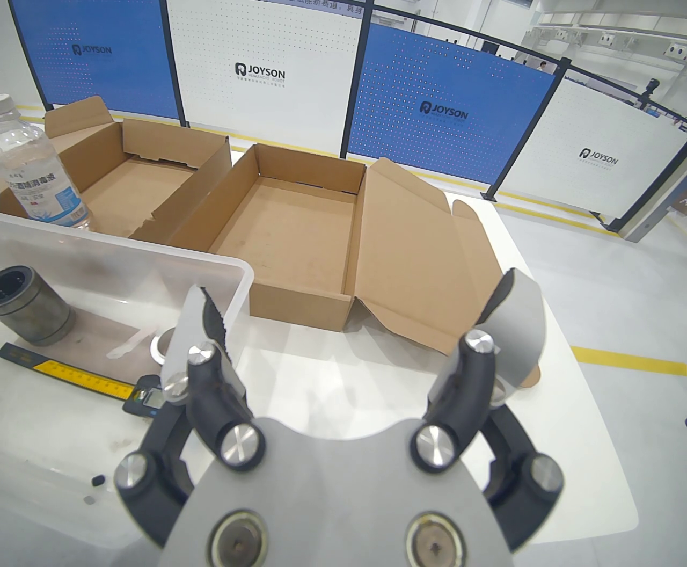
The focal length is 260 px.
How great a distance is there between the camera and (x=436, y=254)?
0.391 meters

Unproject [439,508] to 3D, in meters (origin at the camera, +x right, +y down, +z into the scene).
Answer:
(0.018, 0.045, 0.046)

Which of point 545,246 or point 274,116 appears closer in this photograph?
point 545,246

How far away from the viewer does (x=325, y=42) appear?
1786 mm

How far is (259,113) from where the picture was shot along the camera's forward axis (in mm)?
2184

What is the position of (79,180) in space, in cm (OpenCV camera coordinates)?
(-43.6, -15.2, 39.1)

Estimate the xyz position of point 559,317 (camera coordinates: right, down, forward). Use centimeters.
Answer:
(126.2, 26.2, 144.4)

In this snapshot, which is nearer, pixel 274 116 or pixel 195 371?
pixel 195 371

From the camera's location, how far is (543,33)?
2.184 meters

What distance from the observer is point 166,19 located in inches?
68.09

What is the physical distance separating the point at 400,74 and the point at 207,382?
240.3cm

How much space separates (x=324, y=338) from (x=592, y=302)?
2.090 metres

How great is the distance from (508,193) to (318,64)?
2019 mm

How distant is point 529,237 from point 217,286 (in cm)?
239.5

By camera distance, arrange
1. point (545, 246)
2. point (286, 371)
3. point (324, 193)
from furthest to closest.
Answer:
1. point (545, 246)
2. point (324, 193)
3. point (286, 371)

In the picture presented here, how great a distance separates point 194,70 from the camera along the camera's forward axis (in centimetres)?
197.2

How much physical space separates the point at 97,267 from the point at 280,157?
339 millimetres

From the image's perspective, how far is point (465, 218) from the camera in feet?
1.712

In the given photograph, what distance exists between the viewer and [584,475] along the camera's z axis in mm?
240

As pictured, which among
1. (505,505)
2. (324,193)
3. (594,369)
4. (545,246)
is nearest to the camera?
(505,505)

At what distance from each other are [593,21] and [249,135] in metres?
3.443

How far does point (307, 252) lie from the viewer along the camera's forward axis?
39.1cm

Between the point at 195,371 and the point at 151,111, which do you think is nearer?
the point at 195,371
